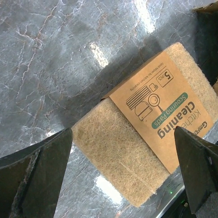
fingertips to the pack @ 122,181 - 0.050 m
